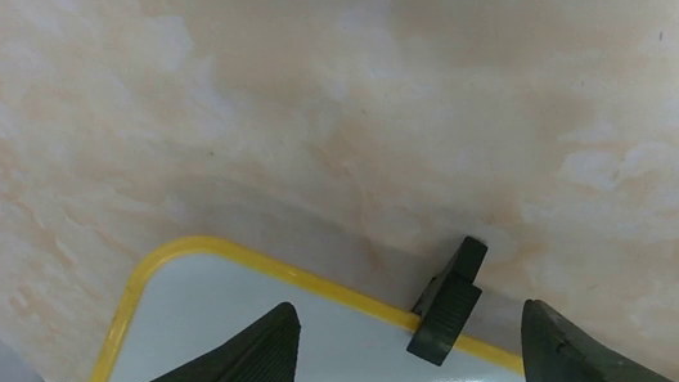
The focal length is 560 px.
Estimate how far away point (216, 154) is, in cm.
19.9
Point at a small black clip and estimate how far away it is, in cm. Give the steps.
Position in the image: (448, 297)
Endpoints: (418, 355), (479, 240)
Apparent size = √((479 − 418)² + (355 − 240)²) = 130 px
Actual size ≈ 4.4 cm
Depth = focal length × actual size / apparent size = 560 × 4.4 / 130 = 19.0 cm
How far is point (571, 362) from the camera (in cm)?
9.8
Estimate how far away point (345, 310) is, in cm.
19.1
